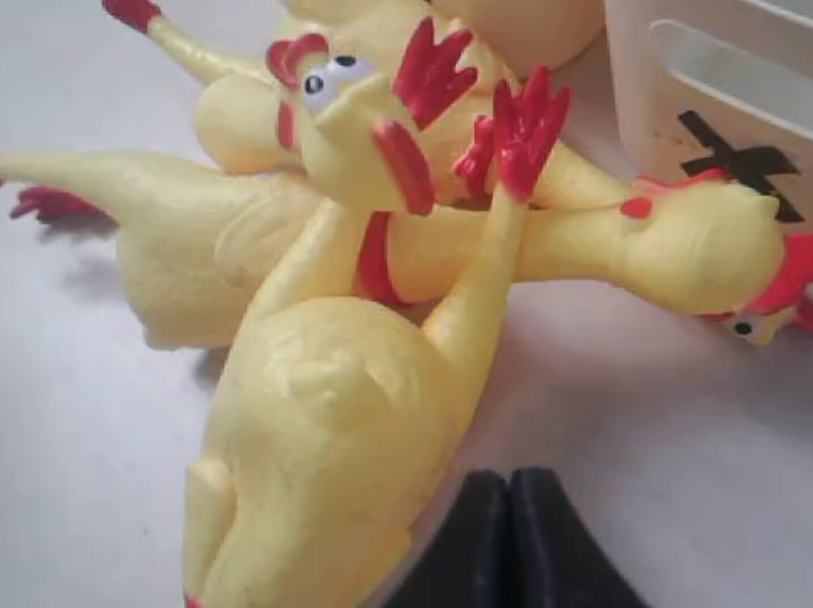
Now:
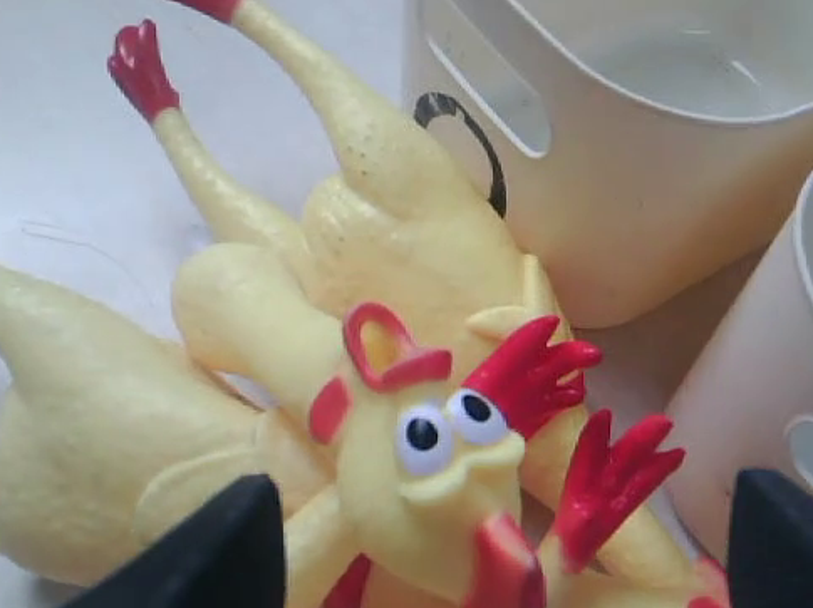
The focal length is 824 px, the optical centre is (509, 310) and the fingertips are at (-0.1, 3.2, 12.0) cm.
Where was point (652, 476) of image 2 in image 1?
[554, 116]
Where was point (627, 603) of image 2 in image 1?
[576, 220]
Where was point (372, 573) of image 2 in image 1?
[388, 246]
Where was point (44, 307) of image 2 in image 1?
[109, 161]
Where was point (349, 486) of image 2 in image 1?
[305, 156]
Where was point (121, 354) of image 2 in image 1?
[170, 171]
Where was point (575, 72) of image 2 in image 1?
out of view
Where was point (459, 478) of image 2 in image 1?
[344, 101]
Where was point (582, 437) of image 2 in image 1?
[495, 108]
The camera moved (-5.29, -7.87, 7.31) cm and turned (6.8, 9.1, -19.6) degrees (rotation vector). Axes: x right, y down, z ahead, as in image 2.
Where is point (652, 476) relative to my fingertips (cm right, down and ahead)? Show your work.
In image 1: (554, 116)
Lens distortion: small
Corrected for the turn = (554, 116) rotated by (-6.8, -9.1, 19.6) degrees = (471, 219)
Shift in y = 219 − 476 = -257 px
Pixels from centre = 219 − 310 = -91 px
Depth = (focal length × move down − pixels from centre × move ahead) ÷ shift = (824 × (-7.87) − (-91) × 7.31) ÷ (-257) = (-6484.88 − (-665.21)) ÷ (-257) = -5819.67 ÷ (-257) = 22.6 cm
Right of the camera = (x − centre x) × depth ÷ focal length = (652 − 509) × 22.6 ÷ 824 = 3.9 cm
Down from the camera = (y − centre y) × depth ÷ focal length = (476 − 310) × 22.6 ÷ 824 = 4.6 cm
From the fingertips = (right, down, depth) − fingertips = (3.9, 4.6, 22.6) − (-0.1, 3.2, 12.0) = (4.0, 1.4, 10.6) cm
Between the fingers? no
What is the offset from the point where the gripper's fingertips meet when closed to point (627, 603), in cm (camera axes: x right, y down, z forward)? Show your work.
In image 1: (576, 220)
Lens distortion: small
Corrected for the turn = (576, 220) rotated by (-6.8, -9.1, 19.6) degrees = (457, 322)
Shift in y = 322 − 603 = -281 px
Pixels from centre = 322 − 310 = 12 px
Depth = (focal length × move down − pixels from centre × move ahead) ÷ shift = (824 × (-7.87) − 12 × 7.31) ÷ (-281) = (-6484.88 − 87.72) ÷ (-281) = -6572.6 ÷ (-281) = 23.4 cm
Right of the camera = (x − centre x) × depth ÷ focal length = (627 − 509) × 23.4 ÷ 824 = 3.4 cm
Down from the camera = (y − centre y) × depth ÷ focal length = (603 − 310) × 23.4 ÷ 824 = 8.3 cm
From the fingertips = (right, down, depth) − fingertips = (3.4, 8.3, 23.4) − (-0.1, 3.2, 12.0) = (3.5, 5.1, 11.4) cm
Between the fingers? no
